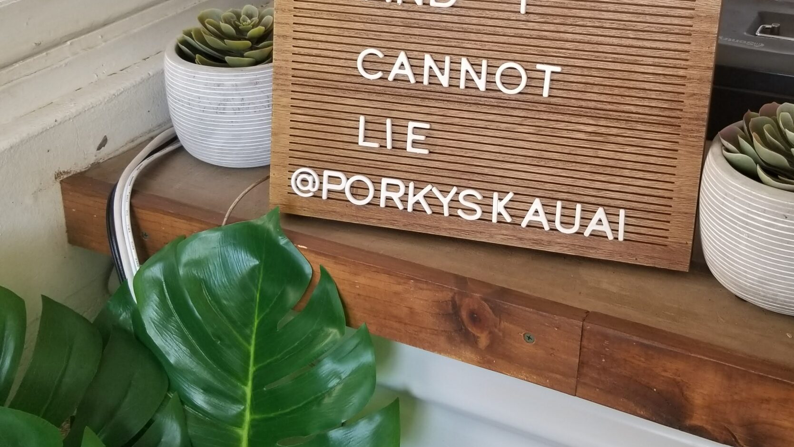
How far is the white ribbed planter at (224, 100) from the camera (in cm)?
87.9
